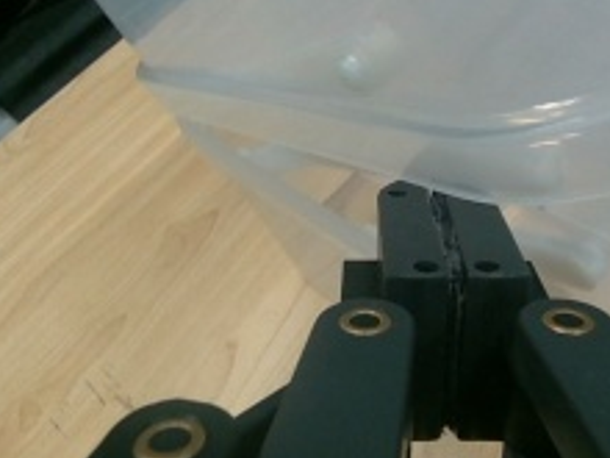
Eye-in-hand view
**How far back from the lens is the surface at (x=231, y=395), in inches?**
10.0 inches.

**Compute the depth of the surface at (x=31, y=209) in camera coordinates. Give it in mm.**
363 millimetres.

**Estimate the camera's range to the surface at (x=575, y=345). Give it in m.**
0.068 metres.

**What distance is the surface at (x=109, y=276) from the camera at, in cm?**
31.4 centimetres.

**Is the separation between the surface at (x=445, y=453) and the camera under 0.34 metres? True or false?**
True.

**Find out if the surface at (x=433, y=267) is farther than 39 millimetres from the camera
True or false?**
True.

